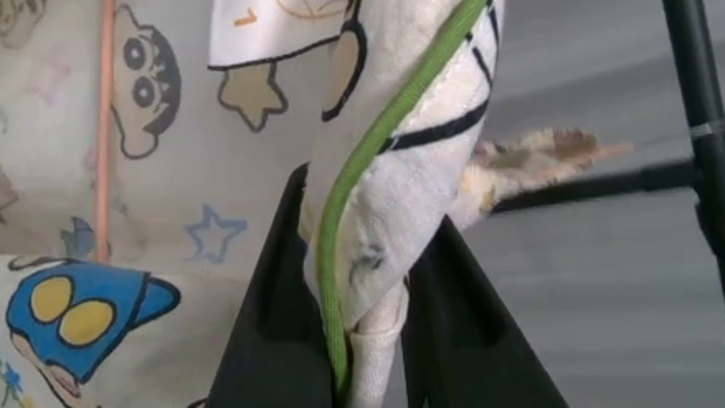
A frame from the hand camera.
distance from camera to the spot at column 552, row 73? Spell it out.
One thousand eleven millimetres.
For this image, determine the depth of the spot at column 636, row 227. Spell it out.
One thousand forty-four millimetres.
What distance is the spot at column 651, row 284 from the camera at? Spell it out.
One thousand seventy-five millimetres.
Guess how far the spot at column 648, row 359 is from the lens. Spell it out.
One thousand one hundred thirty-two millimetres.
